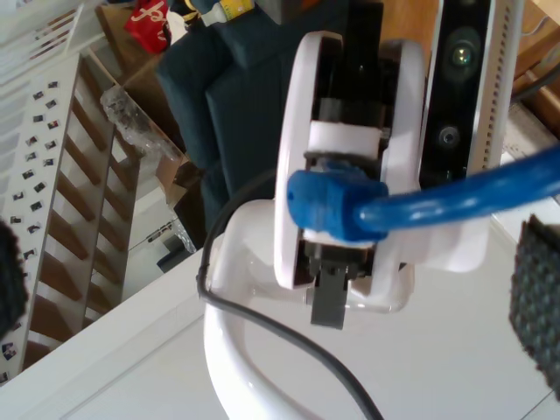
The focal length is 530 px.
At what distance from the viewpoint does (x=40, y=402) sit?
3.856 feet

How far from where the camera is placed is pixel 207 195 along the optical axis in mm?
2699

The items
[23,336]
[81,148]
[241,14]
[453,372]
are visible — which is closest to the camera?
[453,372]

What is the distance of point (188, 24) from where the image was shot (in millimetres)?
2100

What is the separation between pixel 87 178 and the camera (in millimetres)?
3910

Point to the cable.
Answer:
(455, 201)

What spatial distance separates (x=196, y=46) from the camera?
1.971m

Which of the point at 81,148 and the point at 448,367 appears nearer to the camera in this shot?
the point at 448,367

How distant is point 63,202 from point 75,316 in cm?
75.6

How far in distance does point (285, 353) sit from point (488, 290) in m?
0.599

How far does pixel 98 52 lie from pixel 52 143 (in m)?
0.862

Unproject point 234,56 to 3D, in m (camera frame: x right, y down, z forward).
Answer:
(-0.196, -0.577, 2.037)

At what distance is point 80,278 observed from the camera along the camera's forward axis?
3669 mm

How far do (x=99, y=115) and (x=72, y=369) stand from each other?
9.712ft

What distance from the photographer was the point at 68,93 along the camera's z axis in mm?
3362

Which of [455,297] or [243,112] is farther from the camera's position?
[243,112]

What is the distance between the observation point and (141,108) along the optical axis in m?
3.183

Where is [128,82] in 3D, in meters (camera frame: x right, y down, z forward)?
(-0.921, -0.730, 3.124)
